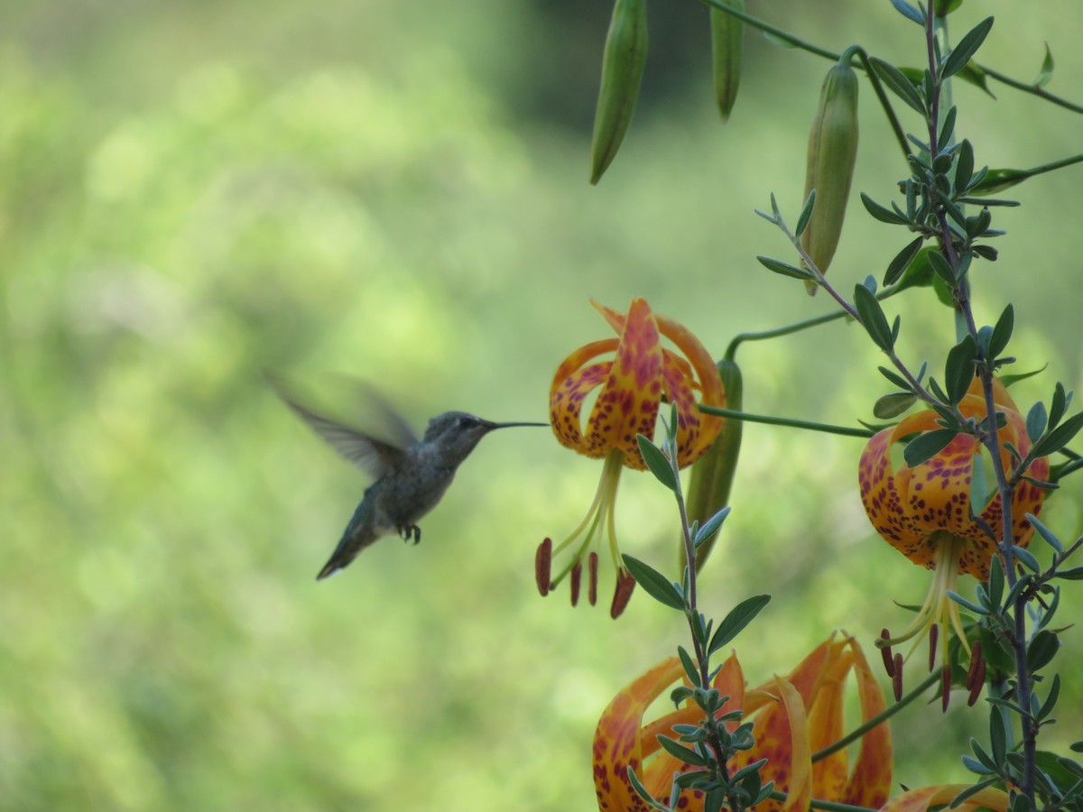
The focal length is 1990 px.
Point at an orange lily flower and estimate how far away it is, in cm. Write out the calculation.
Position in the image: (623, 422)
Edges: (573, 604), (661, 316)
Size in the image = sqrt((661 - 573)**2 + (604 - 316)**2) = 301 px
Physical size ~ 9.7 cm
Depth = focal length * physical size / size in the image = 1990 * 9.7 / 301 = 64.1 cm
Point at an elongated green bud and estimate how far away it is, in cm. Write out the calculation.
Position in the image: (829, 164)
Edges: (814, 292), (845, 56)
Size in the image = sqrt((845 - 814)**2 + (292 - 56)**2) = 238 px
Physical size ~ 7.3 cm
Depth = focal length * physical size / size in the image = 1990 * 7.3 / 238 = 61.0 cm
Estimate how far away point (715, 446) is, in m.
0.653
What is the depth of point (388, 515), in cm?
92.1
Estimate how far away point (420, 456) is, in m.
0.910
